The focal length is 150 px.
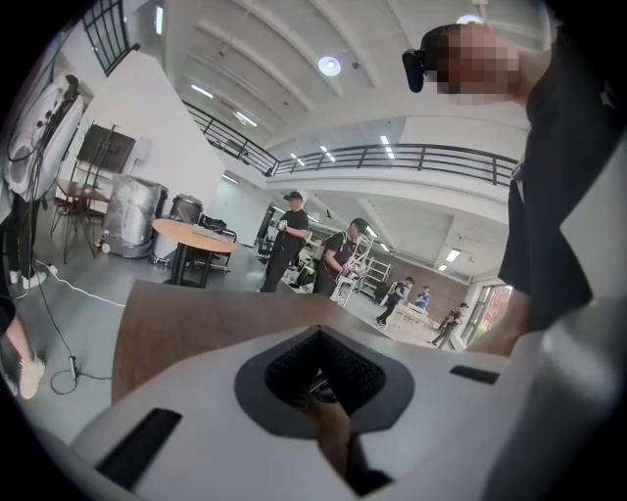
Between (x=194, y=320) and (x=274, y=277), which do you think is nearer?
(x=194, y=320)

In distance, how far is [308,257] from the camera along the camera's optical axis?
320.2 cm

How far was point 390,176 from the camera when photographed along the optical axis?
6.917ft

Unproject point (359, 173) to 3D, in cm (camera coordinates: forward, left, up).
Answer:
(251.0, -79.9, 145.4)

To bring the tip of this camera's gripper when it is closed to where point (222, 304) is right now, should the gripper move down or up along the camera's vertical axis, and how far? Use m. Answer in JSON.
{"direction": "down", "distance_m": 0.169}

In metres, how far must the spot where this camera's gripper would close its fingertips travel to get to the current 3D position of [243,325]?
0.520

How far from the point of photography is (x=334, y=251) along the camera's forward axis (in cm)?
177.9

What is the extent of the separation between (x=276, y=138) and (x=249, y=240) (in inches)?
192.76

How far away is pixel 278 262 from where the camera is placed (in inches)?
82.61

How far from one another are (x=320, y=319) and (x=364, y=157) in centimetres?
341.4

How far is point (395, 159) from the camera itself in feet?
7.642

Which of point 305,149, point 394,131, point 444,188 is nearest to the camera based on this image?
point 444,188

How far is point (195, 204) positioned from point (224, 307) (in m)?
2.734

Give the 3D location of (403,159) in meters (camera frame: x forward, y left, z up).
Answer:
(2.277, -1.630, 1.722)

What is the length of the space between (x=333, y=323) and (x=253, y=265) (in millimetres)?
3303

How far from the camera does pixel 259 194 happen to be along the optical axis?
5.857 m

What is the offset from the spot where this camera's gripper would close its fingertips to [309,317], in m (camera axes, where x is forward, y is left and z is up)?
(0.650, 0.046, -0.305)

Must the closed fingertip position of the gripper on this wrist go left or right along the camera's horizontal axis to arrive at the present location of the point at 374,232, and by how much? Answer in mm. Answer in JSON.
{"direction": "right", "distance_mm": 1884}

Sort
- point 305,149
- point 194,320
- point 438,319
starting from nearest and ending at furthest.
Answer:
point 194,320, point 438,319, point 305,149

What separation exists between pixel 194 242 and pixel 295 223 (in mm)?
1294

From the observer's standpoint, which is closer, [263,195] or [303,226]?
[303,226]

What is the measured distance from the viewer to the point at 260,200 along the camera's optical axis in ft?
19.583

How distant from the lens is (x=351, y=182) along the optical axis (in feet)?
8.734

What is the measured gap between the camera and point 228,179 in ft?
16.262

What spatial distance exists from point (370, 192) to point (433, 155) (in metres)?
1.359

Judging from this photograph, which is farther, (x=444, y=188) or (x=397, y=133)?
(x=397, y=133)

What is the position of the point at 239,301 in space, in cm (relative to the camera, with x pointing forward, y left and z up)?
(61.8, 35.2, -23.3)
